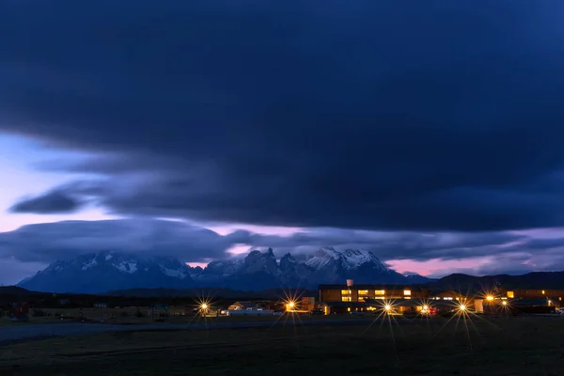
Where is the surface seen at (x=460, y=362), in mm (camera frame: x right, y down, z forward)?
(11994, 11741, 39062)

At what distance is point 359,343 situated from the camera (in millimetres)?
53969

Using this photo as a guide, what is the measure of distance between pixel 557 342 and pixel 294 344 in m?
24.7

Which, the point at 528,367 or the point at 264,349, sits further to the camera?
the point at 264,349

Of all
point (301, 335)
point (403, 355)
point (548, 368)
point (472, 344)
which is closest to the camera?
point (548, 368)

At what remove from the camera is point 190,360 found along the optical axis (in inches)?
1607

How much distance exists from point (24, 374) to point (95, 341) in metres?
26.3

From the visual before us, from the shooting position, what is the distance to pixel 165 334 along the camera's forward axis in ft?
230

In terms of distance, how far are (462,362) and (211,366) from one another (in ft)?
54.8

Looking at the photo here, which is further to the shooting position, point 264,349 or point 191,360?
point 264,349

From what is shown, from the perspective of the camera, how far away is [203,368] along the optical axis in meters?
36.6

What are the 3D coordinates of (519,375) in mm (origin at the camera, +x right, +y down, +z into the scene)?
(13245, 10465, 32375)

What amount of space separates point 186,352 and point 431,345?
2215cm

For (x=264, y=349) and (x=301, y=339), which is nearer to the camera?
(x=264, y=349)

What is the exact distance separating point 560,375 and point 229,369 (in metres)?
18.9

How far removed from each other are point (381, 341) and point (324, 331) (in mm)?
17256

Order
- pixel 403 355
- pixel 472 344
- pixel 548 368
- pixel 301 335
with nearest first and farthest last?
pixel 548 368, pixel 403 355, pixel 472 344, pixel 301 335

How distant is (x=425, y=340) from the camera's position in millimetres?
57906

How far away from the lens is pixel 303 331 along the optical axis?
72750mm

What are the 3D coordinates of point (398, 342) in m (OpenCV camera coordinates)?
(11.10, 14.78, 55.47)

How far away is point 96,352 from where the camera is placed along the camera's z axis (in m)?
47.2

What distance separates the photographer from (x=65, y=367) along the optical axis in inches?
1492

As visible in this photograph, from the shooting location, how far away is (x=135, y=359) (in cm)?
4166
